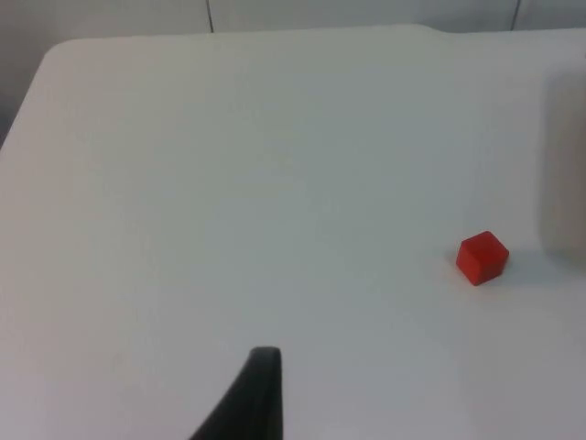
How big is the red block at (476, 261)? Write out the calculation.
Actual size ≈ 3.9 cm
Edge pixels: (463, 272), (500, 242)
Apparent size = √((500 − 463)² + (272 − 242)²) = 48 px
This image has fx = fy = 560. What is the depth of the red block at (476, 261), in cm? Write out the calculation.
Depth = focal length × actual size / apparent size = 560 × 3.9 / 48 = 45.5 cm
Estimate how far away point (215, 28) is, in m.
0.734
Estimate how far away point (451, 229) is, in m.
0.516
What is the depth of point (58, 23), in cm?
72.0
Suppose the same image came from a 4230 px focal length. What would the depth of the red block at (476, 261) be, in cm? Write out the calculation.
Depth = focal length × actual size / apparent size = 4230 × 3.9 / 48 = 343.7 cm
